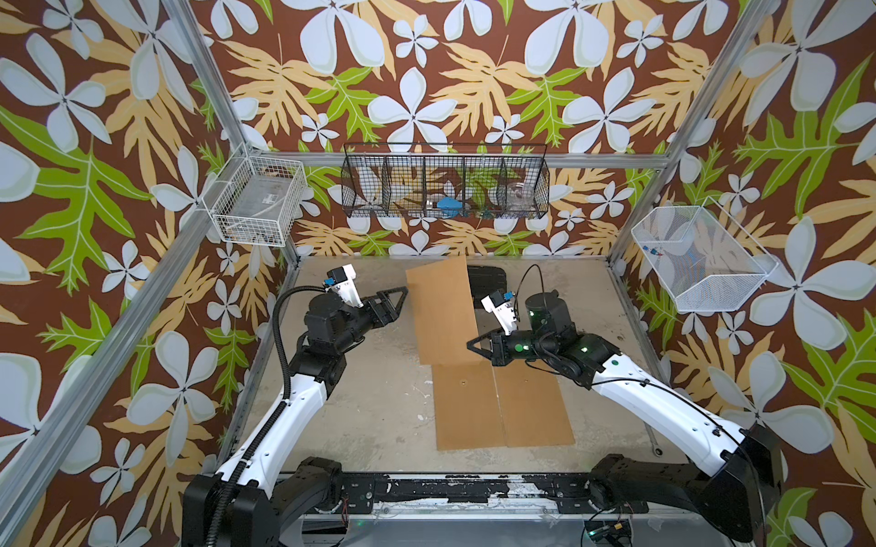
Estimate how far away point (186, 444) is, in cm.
73.2
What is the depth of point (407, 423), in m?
0.862
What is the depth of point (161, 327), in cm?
66.4
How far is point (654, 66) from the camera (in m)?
0.787
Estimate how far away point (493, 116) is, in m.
0.872
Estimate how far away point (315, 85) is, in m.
0.813
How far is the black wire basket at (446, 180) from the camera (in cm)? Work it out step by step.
Edge pixels: (446, 144), (446, 217)
True size ≈ 21.1 cm
Size in pixels = 217 − 144 = 73 px
Focal length ≈ 330 px
Depth = focal length × true size ÷ size in pixels = 330 × 21.1 ÷ 73 = 95.4 cm
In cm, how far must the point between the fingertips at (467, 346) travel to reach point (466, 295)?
11.2
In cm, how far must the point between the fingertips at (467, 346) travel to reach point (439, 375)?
25.2
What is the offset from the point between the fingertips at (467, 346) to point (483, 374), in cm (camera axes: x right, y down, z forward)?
6.4, 11.7, 21.7
